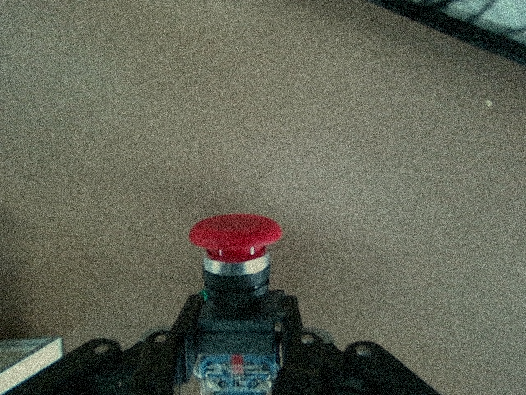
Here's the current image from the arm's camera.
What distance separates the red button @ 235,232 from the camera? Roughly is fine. 133 millimetres.
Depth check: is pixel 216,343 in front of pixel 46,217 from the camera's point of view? Yep.
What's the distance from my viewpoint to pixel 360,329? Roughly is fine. 424 millimetres.
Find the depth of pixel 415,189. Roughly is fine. 412 millimetres.
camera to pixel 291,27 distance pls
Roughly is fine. 421 millimetres.
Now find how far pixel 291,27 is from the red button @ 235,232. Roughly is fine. 380 millimetres.
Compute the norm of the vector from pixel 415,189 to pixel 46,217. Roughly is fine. 519 millimetres.
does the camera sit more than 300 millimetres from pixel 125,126 Yep.
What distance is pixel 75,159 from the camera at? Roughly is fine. 454 millimetres.
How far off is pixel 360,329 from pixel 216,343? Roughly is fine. 348 millimetres.
